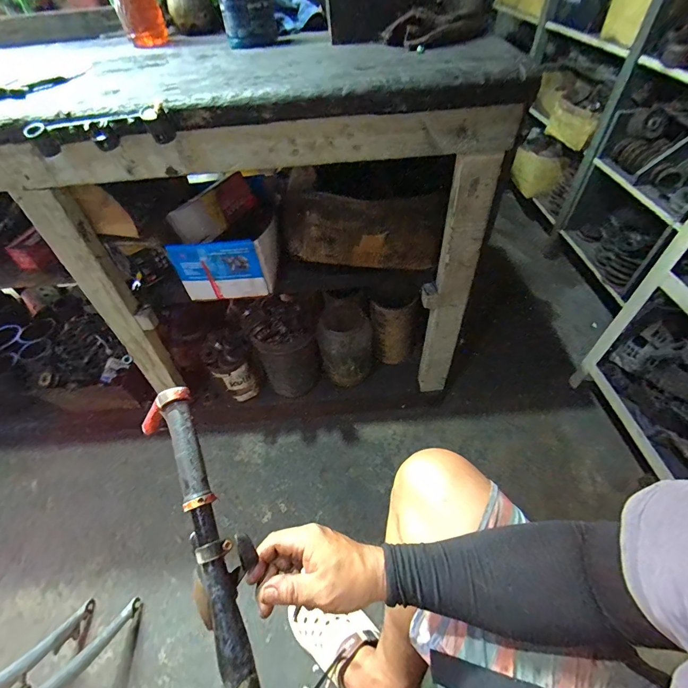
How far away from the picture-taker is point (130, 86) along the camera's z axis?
1.852ft

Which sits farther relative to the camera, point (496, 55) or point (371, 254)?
point (371, 254)

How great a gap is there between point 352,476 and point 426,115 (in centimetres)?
83.0

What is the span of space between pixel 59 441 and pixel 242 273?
32.30 inches

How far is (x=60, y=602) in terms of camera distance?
820mm

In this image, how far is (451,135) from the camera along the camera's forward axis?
0.558 m

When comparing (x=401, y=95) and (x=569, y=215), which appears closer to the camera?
(x=401, y=95)

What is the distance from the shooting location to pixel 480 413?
109.1cm

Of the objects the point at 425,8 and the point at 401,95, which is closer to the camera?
the point at 401,95

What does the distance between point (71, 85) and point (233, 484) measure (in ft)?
2.926

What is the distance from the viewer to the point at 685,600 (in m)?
0.240

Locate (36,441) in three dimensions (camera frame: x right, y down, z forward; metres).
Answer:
(-0.906, 0.287, 1.069)

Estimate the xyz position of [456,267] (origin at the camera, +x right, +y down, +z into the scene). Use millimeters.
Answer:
(226, -153, 725)

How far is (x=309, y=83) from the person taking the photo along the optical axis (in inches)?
19.94

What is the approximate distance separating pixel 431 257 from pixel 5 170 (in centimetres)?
75.7

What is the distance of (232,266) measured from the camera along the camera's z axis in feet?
2.463

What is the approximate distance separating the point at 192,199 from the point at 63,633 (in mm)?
915

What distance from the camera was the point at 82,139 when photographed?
1.671 ft

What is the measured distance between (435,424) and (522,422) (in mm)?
253

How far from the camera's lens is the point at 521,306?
4.572 ft

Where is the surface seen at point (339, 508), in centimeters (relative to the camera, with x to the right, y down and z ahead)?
(-1.1, 41.6, 91.5)

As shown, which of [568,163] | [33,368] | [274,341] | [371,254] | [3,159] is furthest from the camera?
[568,163]

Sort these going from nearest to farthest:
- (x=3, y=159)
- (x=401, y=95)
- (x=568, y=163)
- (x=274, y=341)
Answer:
(x=401, y=95) → (x=3, y=159) → (x=274, y=341) → (x=568, y=163)
